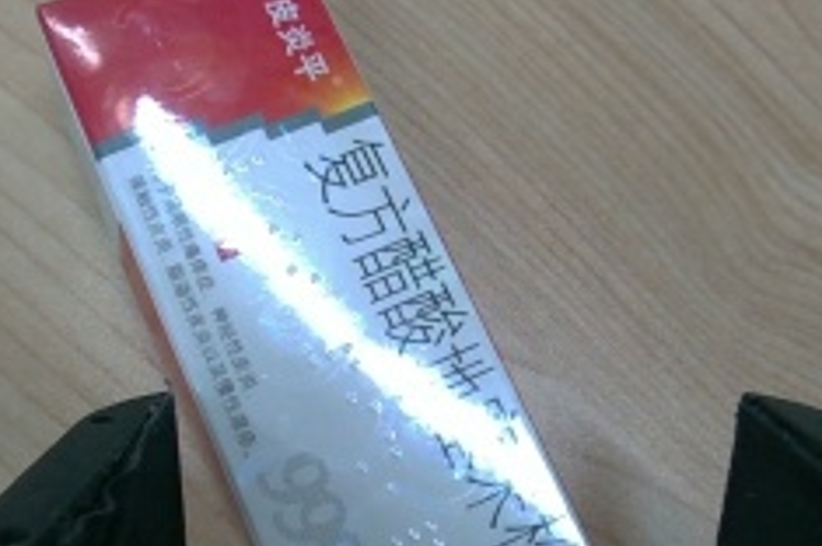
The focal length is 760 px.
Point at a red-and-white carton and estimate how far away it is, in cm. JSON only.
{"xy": [383, 425], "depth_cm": 10.0}
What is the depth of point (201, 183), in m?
0.10
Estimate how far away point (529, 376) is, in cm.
12.8
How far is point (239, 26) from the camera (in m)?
0.11
